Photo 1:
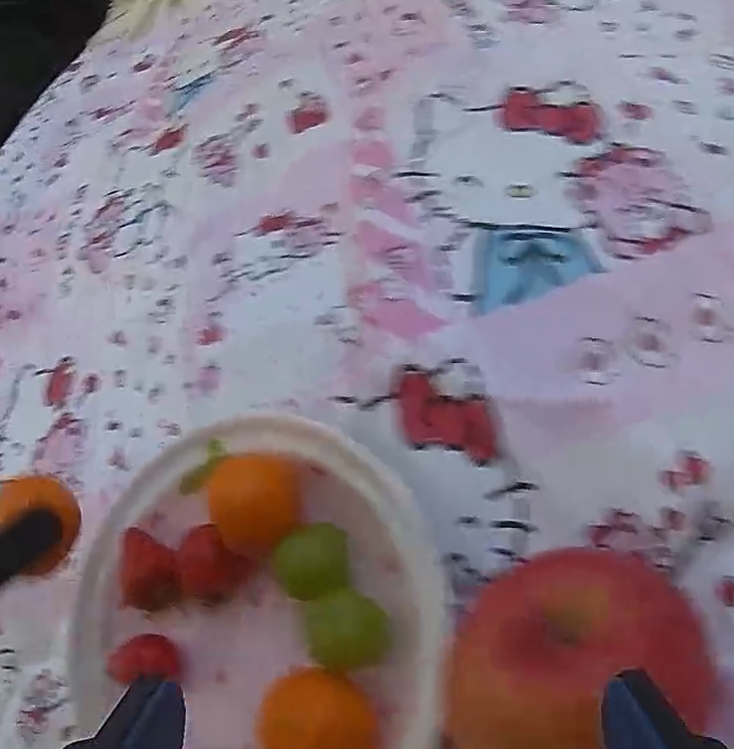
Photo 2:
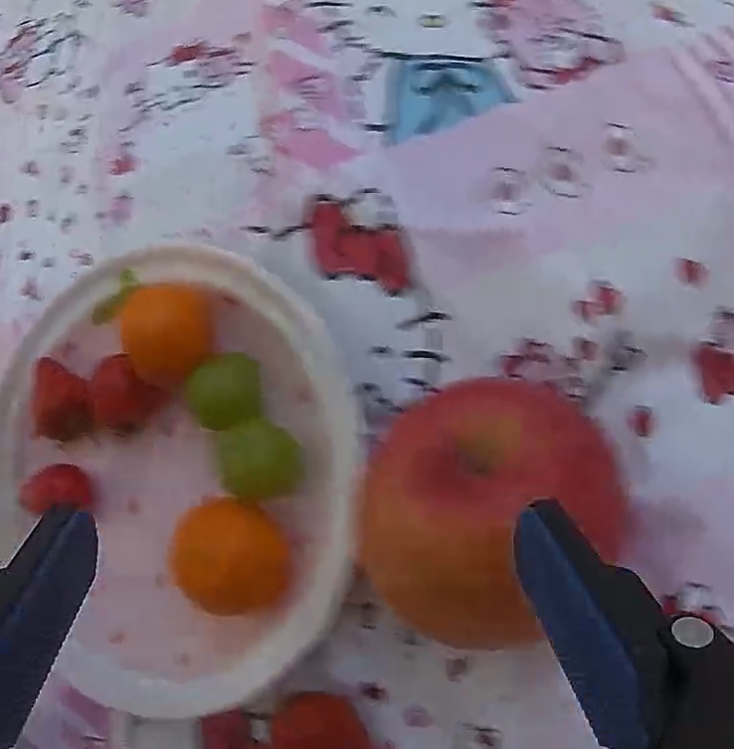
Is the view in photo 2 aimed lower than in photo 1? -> yes
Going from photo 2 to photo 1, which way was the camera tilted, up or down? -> up
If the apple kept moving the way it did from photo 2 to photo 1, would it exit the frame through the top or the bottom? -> the bottom
